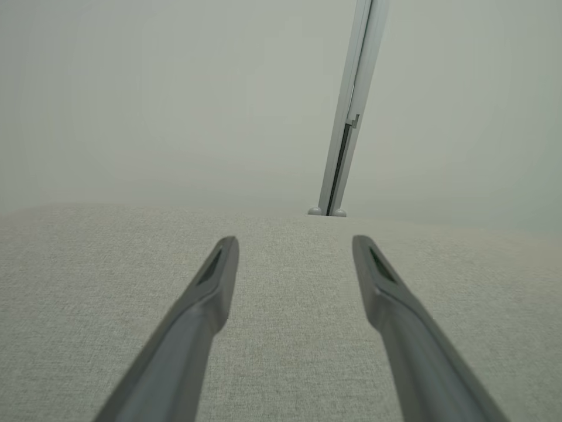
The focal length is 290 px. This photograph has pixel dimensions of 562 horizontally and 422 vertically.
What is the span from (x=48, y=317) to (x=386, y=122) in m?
0.737

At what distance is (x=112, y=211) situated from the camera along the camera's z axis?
1.393ft

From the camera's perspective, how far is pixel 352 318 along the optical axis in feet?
0.844

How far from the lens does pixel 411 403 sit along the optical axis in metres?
0.057

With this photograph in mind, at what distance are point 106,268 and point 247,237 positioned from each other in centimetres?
15.7

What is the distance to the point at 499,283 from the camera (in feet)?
1.082

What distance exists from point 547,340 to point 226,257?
13.29 inches

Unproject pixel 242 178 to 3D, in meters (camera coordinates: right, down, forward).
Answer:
(-0.098, -0.085, 0.774)

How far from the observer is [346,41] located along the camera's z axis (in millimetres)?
644

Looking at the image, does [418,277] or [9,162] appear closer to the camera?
[418,277]

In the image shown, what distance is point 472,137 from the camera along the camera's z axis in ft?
2.448

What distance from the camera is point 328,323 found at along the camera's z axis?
25.0 centimetres

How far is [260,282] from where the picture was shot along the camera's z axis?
0.293 metres

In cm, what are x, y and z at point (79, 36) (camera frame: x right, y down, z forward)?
(-41.6, -36.3, 62.3)

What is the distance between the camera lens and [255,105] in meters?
0.697

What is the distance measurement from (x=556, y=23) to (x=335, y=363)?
94.8cm

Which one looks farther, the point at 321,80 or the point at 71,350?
the point at 321,80

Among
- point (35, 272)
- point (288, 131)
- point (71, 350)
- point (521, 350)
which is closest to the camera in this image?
point (71, 350)

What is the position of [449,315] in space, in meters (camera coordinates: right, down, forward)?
(0.170, 0.104, 0.270)

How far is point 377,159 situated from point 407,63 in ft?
0.767

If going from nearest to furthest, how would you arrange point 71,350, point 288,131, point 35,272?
point 71,350, point 35,272, point 288,131

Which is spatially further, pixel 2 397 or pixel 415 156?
pixel 415 156

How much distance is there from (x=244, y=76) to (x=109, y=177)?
42.5 centimetres
